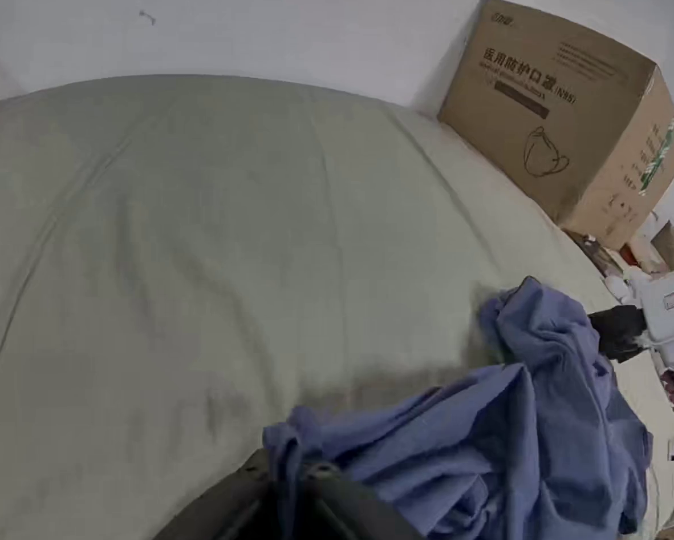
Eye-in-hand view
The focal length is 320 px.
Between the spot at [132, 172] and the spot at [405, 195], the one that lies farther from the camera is the spot at [405, 195].
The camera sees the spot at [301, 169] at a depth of 401 mm.
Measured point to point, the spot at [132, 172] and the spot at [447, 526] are 428 mm apart.
